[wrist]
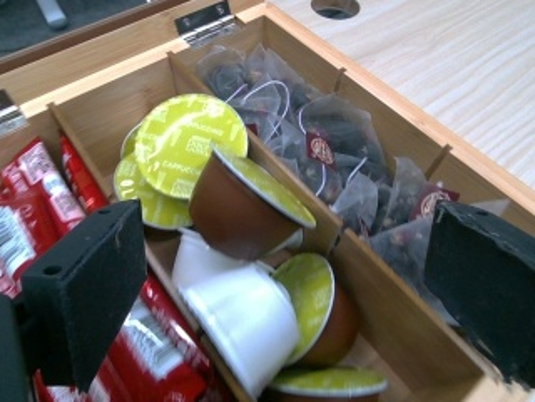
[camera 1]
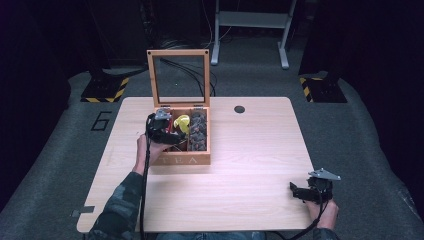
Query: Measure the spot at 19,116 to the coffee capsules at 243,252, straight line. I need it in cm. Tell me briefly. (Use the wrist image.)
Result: approx 13.7 centimetres
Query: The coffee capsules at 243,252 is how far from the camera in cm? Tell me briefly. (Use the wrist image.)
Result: 13.9 centimetres from the camera.
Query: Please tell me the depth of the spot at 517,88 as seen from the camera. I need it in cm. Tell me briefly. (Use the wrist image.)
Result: The spot at 517,88 sits about 31.0 centimetres away.
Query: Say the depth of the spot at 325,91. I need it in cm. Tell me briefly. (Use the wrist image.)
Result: Approximately 21.8 centimetres.
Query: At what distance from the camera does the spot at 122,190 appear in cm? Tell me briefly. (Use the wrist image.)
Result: It's 18.3 centimetres away.
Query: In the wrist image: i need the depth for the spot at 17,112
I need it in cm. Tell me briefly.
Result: Close to 17.8 centimetres.
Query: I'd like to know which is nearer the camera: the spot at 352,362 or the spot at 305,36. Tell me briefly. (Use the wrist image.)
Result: It's the spot at 352,362.
